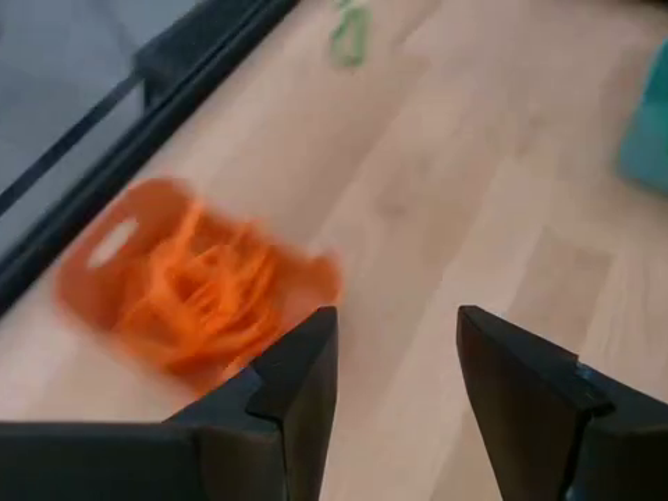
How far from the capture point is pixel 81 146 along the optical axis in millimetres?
1509

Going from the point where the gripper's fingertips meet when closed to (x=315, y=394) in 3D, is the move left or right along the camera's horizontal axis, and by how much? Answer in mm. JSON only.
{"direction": "left", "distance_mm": 18}

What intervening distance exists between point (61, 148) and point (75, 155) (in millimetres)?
64

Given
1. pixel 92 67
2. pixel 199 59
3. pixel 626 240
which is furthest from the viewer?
pixel 92 67

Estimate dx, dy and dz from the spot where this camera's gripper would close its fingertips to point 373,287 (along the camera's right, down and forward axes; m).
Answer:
(0.012, 0.005, 0.192)

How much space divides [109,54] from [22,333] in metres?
1.753

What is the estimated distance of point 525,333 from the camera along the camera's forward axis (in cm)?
8.7

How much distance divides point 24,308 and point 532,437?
349 mm

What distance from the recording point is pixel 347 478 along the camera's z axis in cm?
24.7

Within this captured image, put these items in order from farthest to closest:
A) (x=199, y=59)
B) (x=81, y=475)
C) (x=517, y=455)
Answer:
1. (x=199, y=59)
2. (x=517, y=455)
3. (x=81, y=475)

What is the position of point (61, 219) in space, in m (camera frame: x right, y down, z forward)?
(-0.195, -0.022, 0.330)

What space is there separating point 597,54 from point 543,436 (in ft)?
1.408

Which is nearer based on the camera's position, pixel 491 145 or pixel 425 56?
pixel 491 145

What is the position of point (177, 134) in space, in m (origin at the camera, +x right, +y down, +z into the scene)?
(-0.130, -0.097, 0.383)

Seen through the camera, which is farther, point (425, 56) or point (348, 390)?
point (425, 56)

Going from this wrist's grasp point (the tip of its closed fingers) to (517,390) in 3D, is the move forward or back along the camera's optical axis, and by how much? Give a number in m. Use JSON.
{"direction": "back", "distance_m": 0.035}

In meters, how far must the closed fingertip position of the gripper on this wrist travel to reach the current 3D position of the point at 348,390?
0.174

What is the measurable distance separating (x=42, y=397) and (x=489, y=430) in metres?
0.297

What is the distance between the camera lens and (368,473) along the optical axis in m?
0.247

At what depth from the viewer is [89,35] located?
180.3 cm

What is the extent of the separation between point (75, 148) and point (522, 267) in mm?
1590

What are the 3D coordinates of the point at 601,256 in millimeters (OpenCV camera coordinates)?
(181, 4, 295)

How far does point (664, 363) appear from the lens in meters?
0.258

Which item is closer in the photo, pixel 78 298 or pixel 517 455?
pixel 517 455

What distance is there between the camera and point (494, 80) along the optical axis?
0.383 m

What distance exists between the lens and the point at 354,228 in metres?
0.324

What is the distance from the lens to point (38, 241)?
0.324 m
